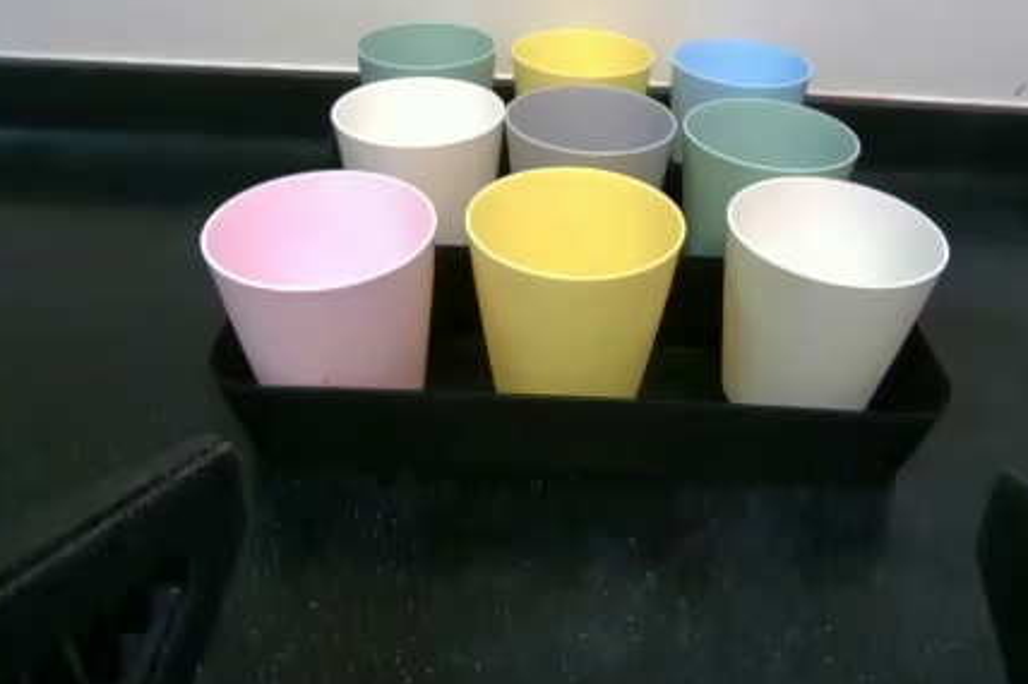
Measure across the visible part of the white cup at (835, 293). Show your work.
Real size ~ 7.0 cm
Endpoints: (726, 287), (925, 299)
Size in the image = sqrt((925 - 726)**2 + (299 - 287)**2) = 199 px
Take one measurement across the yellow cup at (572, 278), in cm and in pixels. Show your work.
Real size ~ 9.0 cm
Endpoints: (568, 395), (577, 169)
Size in the image = sqrt((577 - 568)**2 + (395 - 169)**2) = 226 px
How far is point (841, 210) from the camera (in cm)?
32.9
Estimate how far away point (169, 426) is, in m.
0.313
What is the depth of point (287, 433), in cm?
28.2
